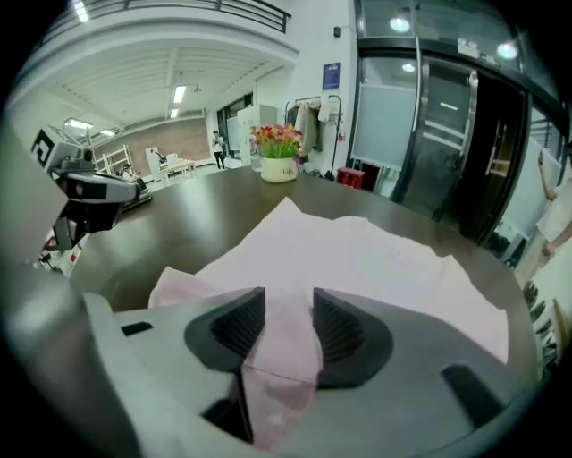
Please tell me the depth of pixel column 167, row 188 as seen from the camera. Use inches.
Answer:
16.9in
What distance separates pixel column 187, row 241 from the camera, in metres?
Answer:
0.198m
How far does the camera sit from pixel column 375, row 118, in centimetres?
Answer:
152.7cm
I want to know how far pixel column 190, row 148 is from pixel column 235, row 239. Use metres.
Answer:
7.261m
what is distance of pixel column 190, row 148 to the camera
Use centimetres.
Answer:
490.1cm
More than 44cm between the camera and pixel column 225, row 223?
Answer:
no
